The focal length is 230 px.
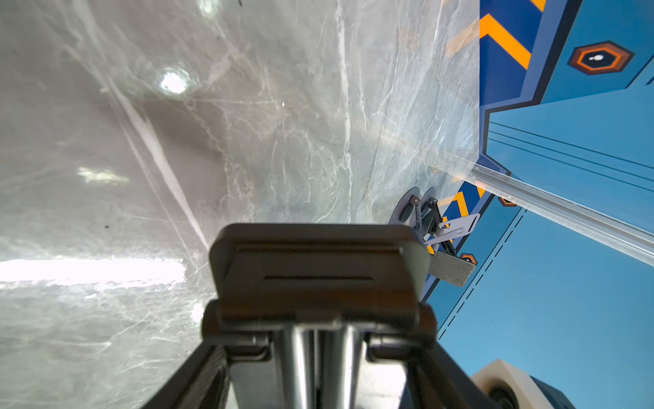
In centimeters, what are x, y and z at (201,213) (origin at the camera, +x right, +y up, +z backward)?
(-6.8, -0.7, -13.2)

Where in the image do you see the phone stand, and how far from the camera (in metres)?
[318,276], 0.067 metres

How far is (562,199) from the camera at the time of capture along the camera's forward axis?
536 millimetres

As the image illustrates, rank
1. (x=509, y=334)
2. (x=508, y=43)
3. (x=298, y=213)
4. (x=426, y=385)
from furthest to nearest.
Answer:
(x=509, y=334) > (x=508, y=43) > (x=298, y=213) > (x=426, y=385)

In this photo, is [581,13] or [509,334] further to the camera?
[509,334]

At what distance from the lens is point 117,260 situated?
4.41 inches

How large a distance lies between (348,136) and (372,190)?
0.091m

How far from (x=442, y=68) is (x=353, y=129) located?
0.470 feet

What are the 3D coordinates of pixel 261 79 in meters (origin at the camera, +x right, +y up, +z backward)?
(-0.030, 0.059, -0.120)

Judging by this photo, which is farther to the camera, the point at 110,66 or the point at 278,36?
the point at 278,36

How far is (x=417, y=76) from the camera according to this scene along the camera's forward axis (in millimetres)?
221

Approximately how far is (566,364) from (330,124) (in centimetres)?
75.0

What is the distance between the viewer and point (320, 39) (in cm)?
13.2

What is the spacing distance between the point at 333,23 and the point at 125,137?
120 millimetres

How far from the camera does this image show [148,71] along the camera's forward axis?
8.8cm

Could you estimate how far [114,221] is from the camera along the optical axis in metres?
0.104

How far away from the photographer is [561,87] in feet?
0.934

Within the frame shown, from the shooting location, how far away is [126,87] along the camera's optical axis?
86 mm
